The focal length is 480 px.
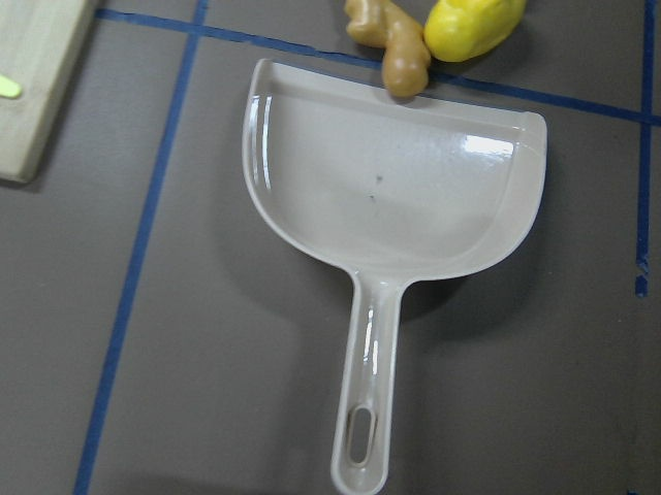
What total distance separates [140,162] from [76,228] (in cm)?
6.9

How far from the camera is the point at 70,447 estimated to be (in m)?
0.333

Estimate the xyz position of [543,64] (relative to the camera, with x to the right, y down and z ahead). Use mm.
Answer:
(185, -162, 417)

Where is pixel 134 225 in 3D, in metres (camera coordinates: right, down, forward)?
(-0.149, -0.019, 0.364)

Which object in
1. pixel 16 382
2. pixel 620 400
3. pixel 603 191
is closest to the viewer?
pixel 16 382

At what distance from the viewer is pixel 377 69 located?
40.5cm

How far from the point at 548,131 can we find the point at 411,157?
0.401ft

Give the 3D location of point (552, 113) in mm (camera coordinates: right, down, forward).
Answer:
(188, -116, 409)

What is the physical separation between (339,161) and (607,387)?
0.895ft

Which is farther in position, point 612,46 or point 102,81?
point 612,46

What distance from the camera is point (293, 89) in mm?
391

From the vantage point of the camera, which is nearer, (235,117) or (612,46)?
(235,117)

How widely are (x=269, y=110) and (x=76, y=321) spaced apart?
215mm

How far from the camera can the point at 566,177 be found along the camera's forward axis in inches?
15.71

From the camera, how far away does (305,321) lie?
36.1 cm

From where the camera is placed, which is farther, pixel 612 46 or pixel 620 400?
pixel 612 46

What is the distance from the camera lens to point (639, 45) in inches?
16.88

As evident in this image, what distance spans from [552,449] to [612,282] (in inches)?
5.53

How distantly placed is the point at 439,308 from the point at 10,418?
0.318 m

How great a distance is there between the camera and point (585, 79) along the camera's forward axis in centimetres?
41.7

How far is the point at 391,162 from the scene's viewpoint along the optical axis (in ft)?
1.274

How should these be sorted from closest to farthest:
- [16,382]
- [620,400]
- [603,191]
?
[16,382]
[620,400]
[603,191]

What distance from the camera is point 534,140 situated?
15.19 inches
